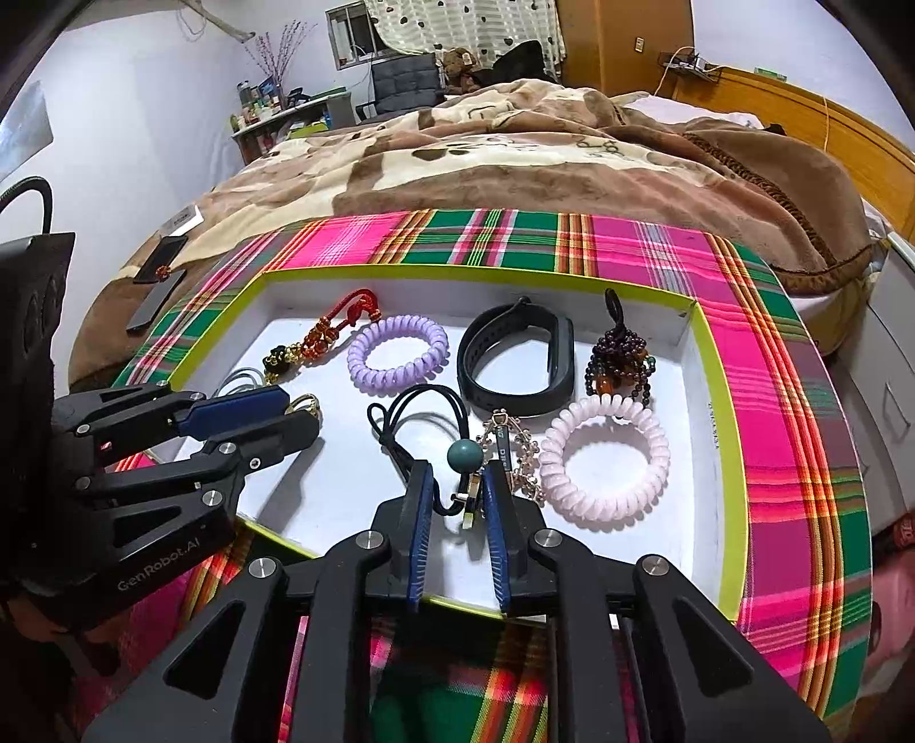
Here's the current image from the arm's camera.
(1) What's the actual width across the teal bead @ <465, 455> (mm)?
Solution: 13 millimeters
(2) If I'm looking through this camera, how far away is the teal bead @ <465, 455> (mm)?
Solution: 121 millimeters
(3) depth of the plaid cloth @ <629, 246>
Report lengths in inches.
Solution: 9.4 inches
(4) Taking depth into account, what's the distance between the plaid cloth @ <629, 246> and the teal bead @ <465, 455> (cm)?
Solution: 22.3 centimeters
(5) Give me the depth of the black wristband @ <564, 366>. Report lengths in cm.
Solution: 14.7 centimeters
